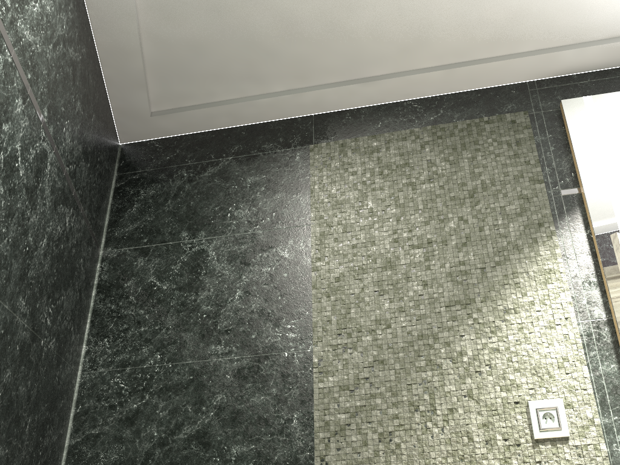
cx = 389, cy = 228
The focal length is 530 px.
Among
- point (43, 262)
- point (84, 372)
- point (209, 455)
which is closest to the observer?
point (43, 262)

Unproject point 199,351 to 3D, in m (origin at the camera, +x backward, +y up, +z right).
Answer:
(-2.22, -0.52, -0.80)

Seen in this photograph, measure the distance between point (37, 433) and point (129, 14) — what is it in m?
1.54

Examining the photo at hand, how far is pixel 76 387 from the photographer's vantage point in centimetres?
224

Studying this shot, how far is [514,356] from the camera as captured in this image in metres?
2.01

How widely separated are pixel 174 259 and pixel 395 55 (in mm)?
1366

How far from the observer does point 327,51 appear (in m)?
2.30

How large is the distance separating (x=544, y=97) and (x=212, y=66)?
151 cm

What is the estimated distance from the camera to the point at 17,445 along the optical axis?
1.61 meters

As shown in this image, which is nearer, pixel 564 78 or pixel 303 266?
pixel 303 266

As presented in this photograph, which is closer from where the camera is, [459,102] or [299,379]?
[299,379]

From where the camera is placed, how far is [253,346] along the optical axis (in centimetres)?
219

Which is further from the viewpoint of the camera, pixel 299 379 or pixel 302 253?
pixel 302 253

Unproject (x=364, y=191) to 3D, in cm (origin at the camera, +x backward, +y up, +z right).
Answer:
(-241, 17, -11)

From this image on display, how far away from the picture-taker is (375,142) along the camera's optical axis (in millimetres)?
2507

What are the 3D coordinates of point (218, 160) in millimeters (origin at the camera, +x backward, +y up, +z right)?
(-2617, 335, -843)

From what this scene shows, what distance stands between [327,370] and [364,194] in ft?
2.59

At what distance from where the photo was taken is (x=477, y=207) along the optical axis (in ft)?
7.49

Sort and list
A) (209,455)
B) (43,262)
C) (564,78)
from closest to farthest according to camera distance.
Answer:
(43,262)
(209,455)
(564,78)

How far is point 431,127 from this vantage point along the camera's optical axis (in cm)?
249

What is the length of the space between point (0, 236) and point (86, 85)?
0.92 meters

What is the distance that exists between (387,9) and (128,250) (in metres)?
1.60

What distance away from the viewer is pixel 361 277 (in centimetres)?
224
